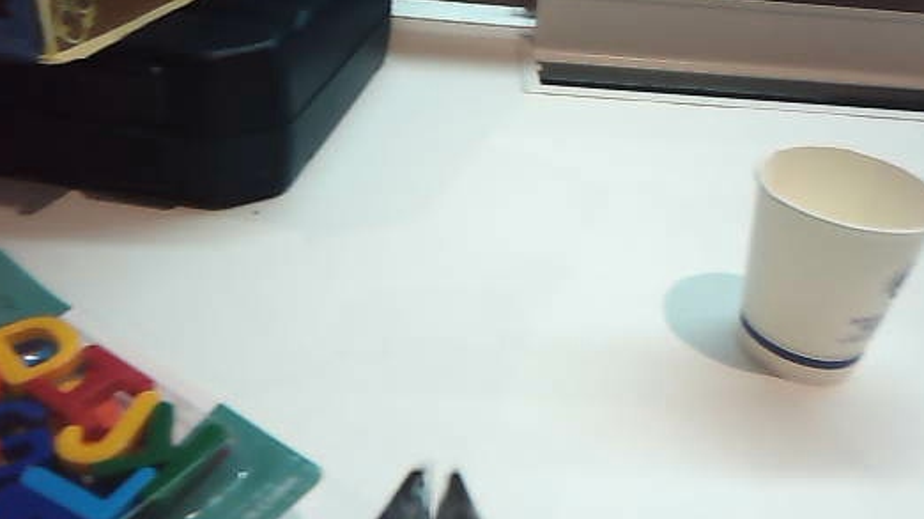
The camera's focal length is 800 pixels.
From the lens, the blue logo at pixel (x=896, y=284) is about 0.320 m away.
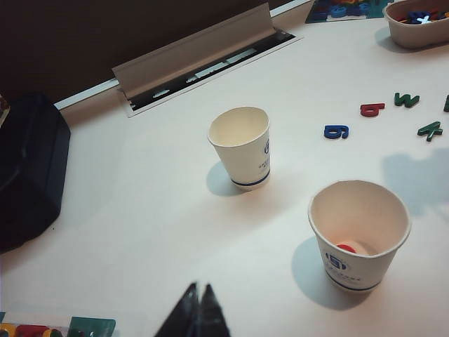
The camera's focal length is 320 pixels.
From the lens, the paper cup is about 0.304 m away.
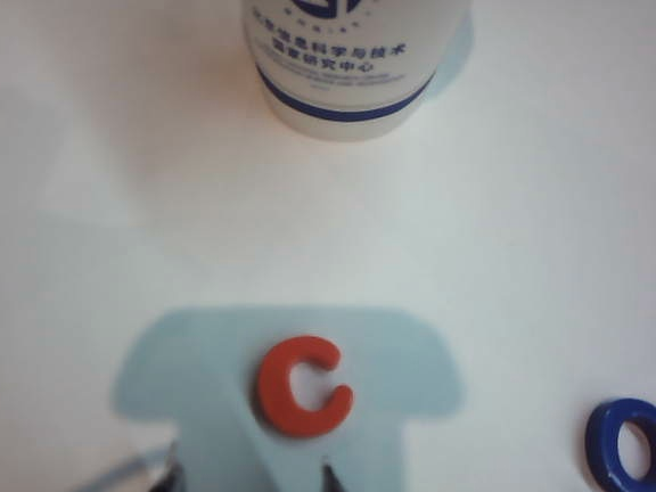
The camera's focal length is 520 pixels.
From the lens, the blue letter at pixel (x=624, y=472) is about 0.117 m away.
